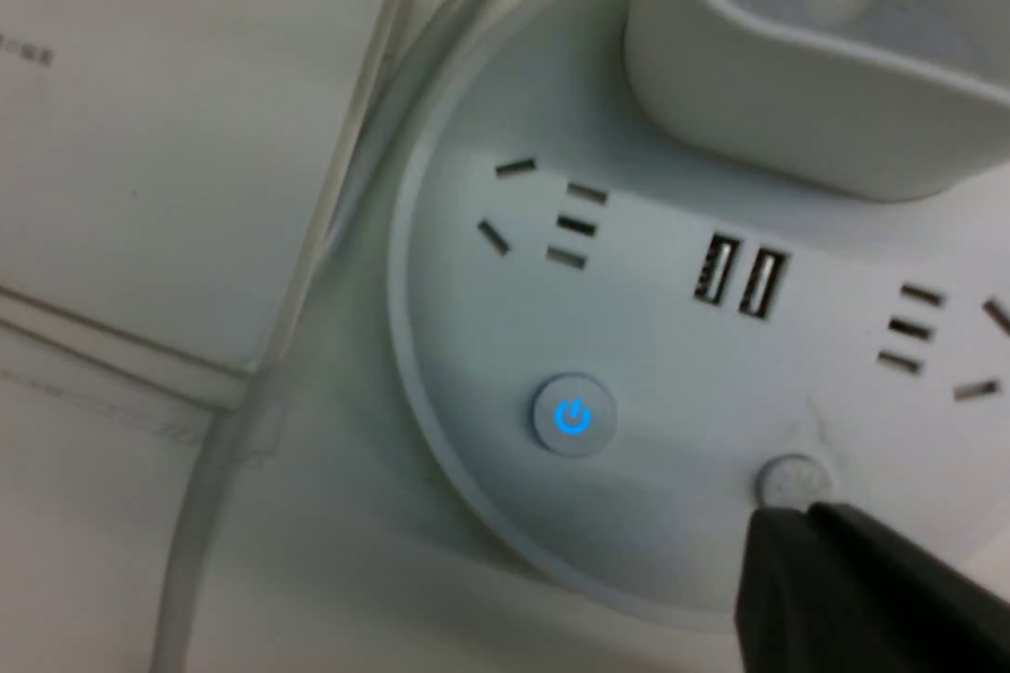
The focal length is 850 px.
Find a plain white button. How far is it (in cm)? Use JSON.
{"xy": [792, 480], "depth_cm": 15.5}
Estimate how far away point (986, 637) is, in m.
0.079
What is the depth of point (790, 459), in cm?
15.5
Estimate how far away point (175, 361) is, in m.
0.159
